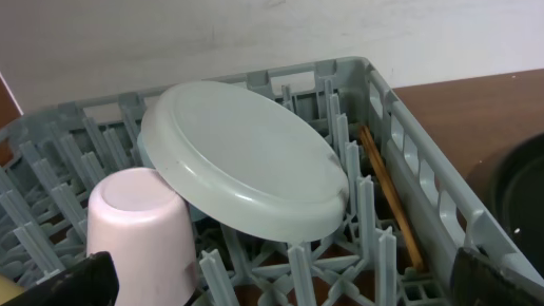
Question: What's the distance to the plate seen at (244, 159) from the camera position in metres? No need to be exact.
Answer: 0.25 m

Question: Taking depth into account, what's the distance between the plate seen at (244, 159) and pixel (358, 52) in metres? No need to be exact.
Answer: 0.40 m

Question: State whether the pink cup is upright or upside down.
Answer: Upside down

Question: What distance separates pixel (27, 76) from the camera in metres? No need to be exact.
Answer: 0.63 m

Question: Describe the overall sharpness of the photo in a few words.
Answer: Slightly soft, mostly clear

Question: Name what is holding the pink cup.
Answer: A grey dish rack

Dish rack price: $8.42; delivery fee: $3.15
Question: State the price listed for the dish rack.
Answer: The dish rack is listed at $8.42.

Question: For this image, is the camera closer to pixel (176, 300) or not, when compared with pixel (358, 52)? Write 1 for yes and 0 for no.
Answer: 1

